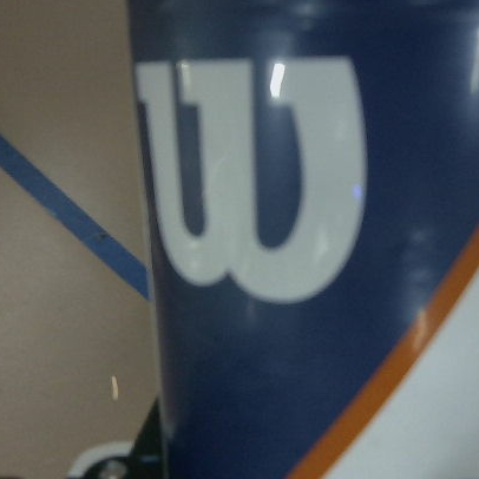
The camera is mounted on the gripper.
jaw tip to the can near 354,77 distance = 111 millimeters.
